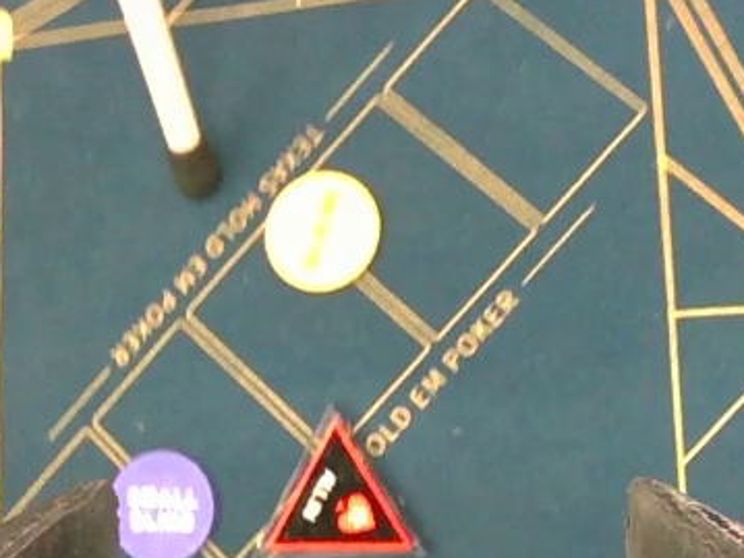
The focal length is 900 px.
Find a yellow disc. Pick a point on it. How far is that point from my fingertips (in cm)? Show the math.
Where the fingertips would meet: at (361, 551), depth ≈ 14.8 cm
Yellow disc: at (322, 231), depth ≈ 37.5 cm
Ahead = object depth - fingertip depth = 37.5 - 14.8 = 22.7 cm
Right of the fingertips ≈ -1.9 cm
Down from the fingertips ≈ -9.3 cm
Straight-line distance = √(ahead² + right² + down²) = √(22.7² + (-1.9)² + (-9.3)²) = 24.6 cm
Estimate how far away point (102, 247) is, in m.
0.397
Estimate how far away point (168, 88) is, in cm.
34.3
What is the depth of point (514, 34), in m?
0.367
